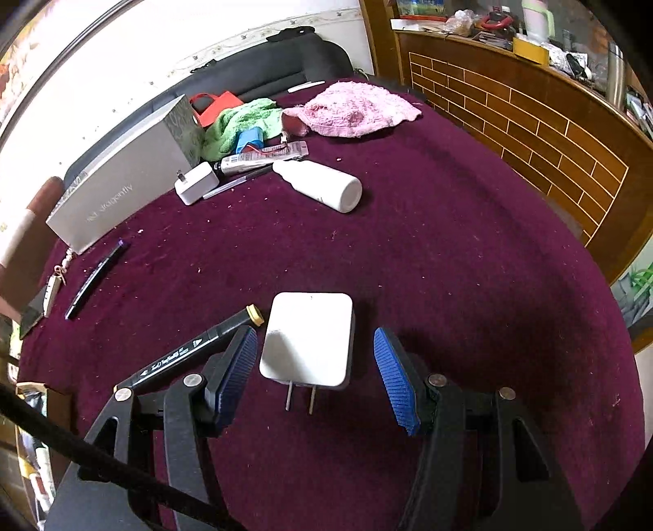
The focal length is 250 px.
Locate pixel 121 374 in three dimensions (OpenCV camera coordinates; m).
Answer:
(-0.174, 0.096, 0.163)

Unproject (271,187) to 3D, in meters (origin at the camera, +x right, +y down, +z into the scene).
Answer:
(-0.043, -0.082, 0.246)

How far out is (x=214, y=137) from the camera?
13.67 inches

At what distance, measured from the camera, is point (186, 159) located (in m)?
0.279

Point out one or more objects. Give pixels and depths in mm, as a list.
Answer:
- black marker [192, 351]: 146 mm
- white bottle [323, 185]: 192 mm
- white charger [308, 339]: 126 mm

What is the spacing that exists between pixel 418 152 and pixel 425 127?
5.2cm

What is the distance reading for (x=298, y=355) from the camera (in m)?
0.122

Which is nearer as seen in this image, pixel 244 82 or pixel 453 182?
pixel 453 182

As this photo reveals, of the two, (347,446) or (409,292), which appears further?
(409,292)

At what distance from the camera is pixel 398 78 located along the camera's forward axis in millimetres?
968

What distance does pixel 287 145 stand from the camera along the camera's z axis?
27.6cm

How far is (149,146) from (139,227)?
0.363 feet

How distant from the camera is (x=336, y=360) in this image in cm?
11.7

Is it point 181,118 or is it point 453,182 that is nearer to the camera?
point 453,182

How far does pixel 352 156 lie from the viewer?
0.247 meters

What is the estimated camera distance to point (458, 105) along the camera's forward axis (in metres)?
0.658

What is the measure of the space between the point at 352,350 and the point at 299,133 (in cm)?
26.2

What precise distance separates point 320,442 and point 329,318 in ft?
0.231
